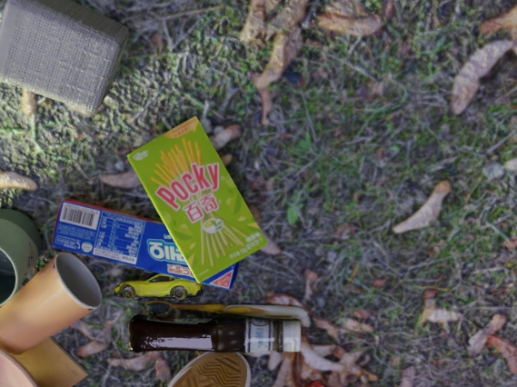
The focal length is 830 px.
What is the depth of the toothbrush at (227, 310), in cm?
97.7
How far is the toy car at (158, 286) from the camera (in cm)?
96.4
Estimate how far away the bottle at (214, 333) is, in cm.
96.0
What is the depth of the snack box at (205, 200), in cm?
88.0
